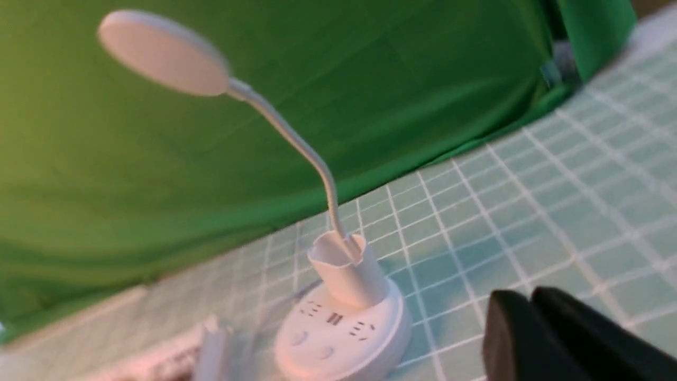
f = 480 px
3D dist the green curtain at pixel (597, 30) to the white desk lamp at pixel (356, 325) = 49.5 cm.
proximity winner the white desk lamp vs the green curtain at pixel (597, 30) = The white desk lamp.
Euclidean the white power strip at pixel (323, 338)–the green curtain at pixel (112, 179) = 41.5 cm.
